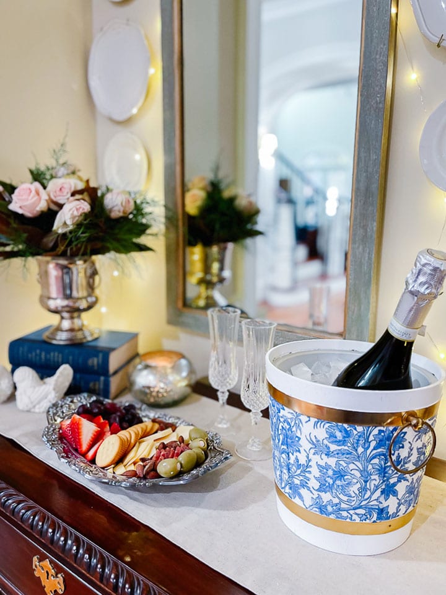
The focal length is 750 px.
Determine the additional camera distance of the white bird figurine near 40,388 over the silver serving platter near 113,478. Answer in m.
0.24 meters.
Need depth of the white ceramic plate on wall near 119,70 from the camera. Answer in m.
1.53 meters.
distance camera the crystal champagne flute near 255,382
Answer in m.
1.21 meters.
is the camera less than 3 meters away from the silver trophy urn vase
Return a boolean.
True
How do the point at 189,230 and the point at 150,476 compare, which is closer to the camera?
The point at 150,476.
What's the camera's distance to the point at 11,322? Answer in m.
1.55 meters.
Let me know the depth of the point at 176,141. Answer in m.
1.46 meters.
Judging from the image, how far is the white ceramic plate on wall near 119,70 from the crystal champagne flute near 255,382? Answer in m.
0.73 meters.
